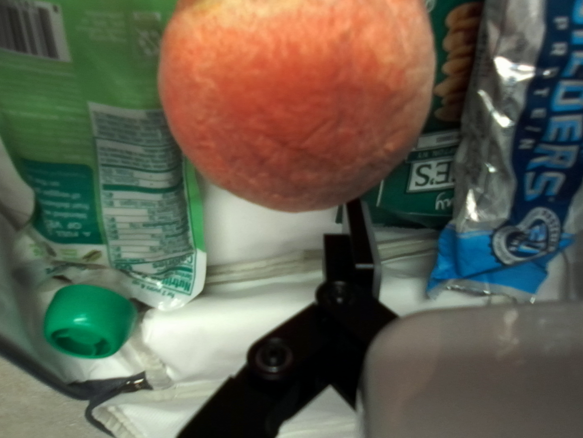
please estimate depth for the spot at pixel x=467, y=132
(Unit: centimeters) Digits only.
14.5
Can you measure the lunch bag seen at x=249, y=250 to the peach seen at x=298, y=97? (Unit: centimeters) Digits only.
12.1
Tell me if the peach seen at x=298, y=97 is beyond 16 cm from the camera. (yes/no)
No
Work out which of the lunch bag seen at x=249, y=250 and the spot at pixel x=202, y=414 is closer to the camera.
spot at pixel x=202, y=414
